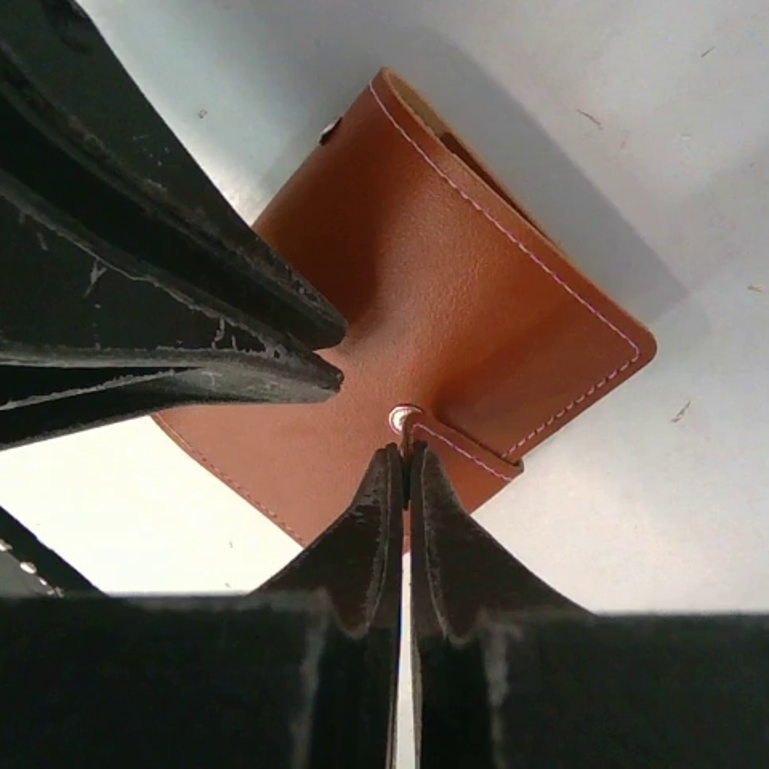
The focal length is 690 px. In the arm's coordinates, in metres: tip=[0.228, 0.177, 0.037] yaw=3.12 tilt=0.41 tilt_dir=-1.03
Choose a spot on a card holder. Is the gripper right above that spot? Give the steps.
Card holder: pixel (491, 343)
Where the gripper would land: (414, 442)
Offset right in the picture ≈ 0.015 m
Offset up in the picture ≈ 0.025 m
Picture right, in the arm's axes = (cos(yaw), sin(yaw)) = (cos(3.12), sin(3.12)) = (-1.000, 0.022)
Picture up, in the arm's axes = (-sin(yaw), cos(yaw)) = (-0.022, -1.000)
Move = offset right * picture right + offset up * picture up = 0.015 * (-1.000, 0.022) + 0.025 * (-0.022, -1.000) = (-0.016, -0.025) m
New position = tip + move = (0.228, 0.177) + (-0.016, -0.025) = (0.212, 0.152) m
Length of the move = sqrt((-0.016)^2 + (-0.025)^2) = 0.030 m
Lined up (within 0.02 m)? 0.030 >= 0.02, so no
